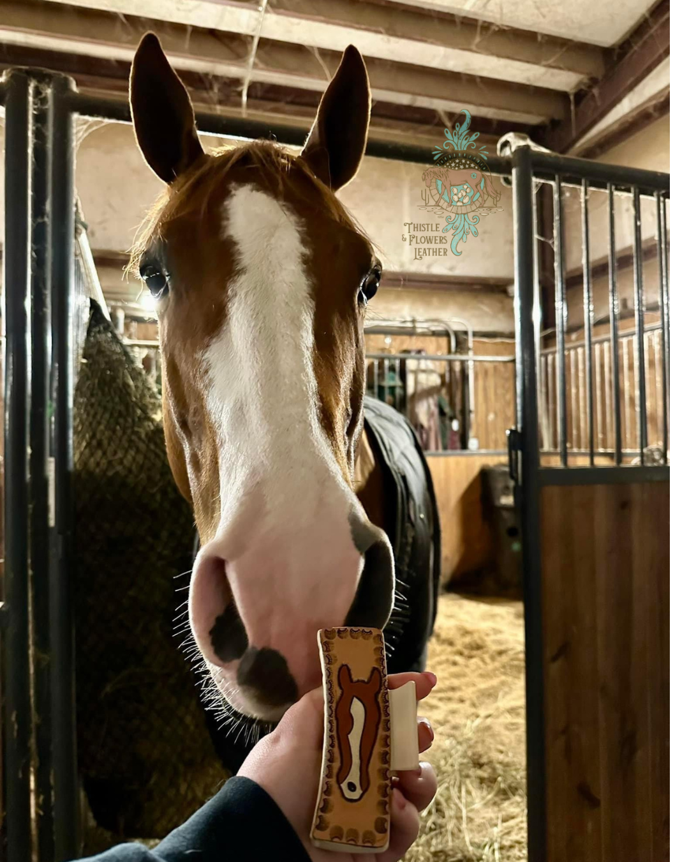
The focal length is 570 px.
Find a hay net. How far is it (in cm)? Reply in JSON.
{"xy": [130, 604], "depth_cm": 118.6}
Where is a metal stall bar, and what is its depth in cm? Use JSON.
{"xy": [561, 319], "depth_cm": 116.5}
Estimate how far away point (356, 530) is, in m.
0.62
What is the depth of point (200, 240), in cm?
80.4
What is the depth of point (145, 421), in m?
1.32
